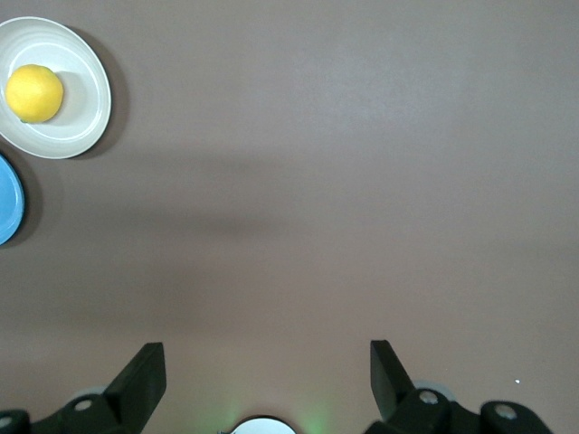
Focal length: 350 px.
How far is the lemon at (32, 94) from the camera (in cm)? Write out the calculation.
Physical size ≈ 7.9 cm
Edge pixels: (14, 113), (54, 73)
Size in the image = √((54 - 14)² + (113 - 73)²) = 57 px
Distance = focal length × physical size / size in the image = 350 × 7.9 / 57 = 48.5 cm
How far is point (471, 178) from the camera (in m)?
0.558
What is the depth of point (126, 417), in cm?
11.4
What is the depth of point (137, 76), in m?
0.527
